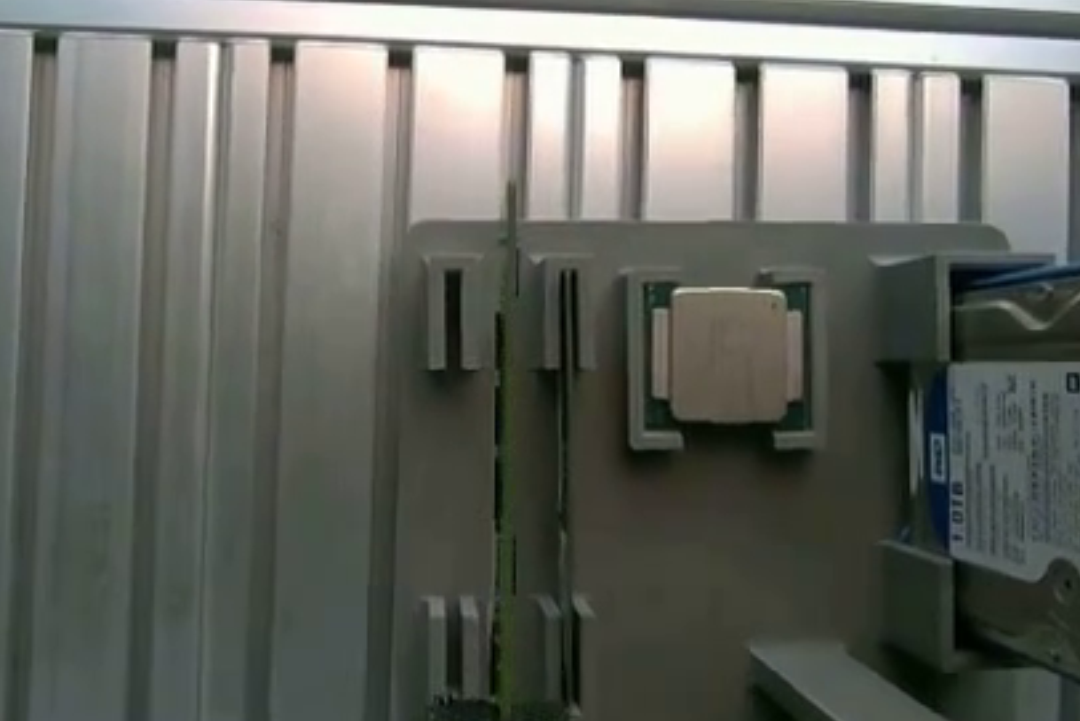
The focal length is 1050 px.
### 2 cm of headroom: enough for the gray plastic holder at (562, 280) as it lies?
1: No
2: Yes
1

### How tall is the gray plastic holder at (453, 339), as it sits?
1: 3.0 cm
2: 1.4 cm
1

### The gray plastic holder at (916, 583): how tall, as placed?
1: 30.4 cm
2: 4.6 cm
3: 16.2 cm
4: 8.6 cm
2

